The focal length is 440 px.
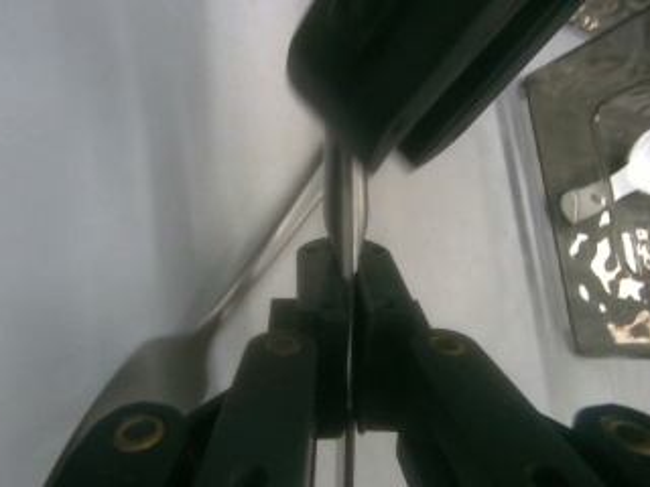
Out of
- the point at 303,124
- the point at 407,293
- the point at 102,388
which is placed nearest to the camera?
the point at 407,293

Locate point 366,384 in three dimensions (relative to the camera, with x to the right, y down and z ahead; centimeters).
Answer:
(0.7, 2.5, 7.8)

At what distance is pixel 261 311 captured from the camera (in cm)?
13.4

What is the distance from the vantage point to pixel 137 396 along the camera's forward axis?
0.361 ft

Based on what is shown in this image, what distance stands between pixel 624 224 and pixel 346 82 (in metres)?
0.193

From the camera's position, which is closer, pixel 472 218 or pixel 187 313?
pixel 187 313

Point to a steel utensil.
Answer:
[344,207]

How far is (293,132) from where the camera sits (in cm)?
15.3

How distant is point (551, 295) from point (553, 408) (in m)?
0.053

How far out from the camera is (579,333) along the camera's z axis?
0.708 feet

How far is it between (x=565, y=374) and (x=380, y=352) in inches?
7.08

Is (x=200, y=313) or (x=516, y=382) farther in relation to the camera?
(x=516, y=382)

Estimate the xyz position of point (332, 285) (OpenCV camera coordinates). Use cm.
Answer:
(0.1, 0.8, 8.5)

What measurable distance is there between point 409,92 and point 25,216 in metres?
0.096

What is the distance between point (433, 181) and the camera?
0.190 m

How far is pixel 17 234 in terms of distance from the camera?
0.102 meters

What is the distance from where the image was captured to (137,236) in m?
0.118

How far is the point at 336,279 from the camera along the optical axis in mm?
88
